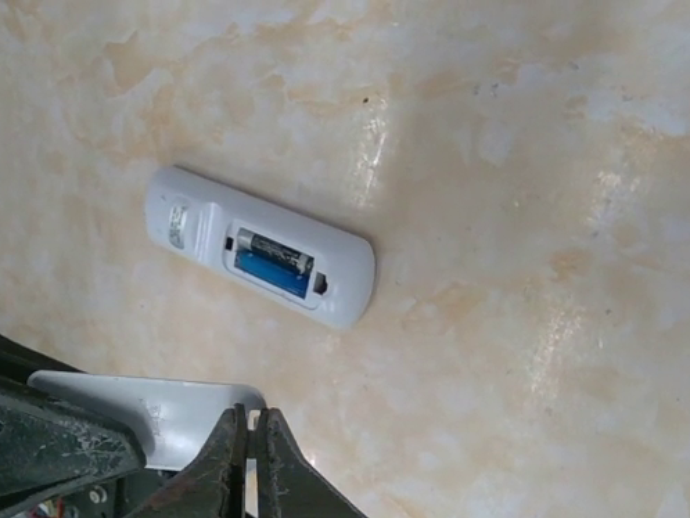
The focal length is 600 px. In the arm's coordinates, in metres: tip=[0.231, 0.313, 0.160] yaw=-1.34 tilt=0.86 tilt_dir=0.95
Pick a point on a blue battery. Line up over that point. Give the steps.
Blue battery: at (284, 277)
Going straight down, the gripper lands at: (463, 315)
Gap right in the image ≈ -0.081 m
Gap up in the image ≈ 0.011 m
Image right, in the arm's axes = (cos(yaw), sin(yaw)) = (cos(-1.34), sin(-1.34)) = (0.229, -0.973)
Image up, in the arm's axes = (-sin(yaw), cos(yaw)) = (0.973, 0.229)
Move = gap right × image right + gap up × image up = -0.081 × (0.229, -0.973) + 0.011 × (0.973, 0.229) = (-0.008, 0.081) m
Target = tip + move = (0.231, 0.313) + (-0.008, 0.081) = (0.223, 0.394) m
Distance to move = √((-0.008)² + 0.081²) = 0.081 m
Lined up before the move (within 0.02 m)? 0.081 ≥ 0.02, so no
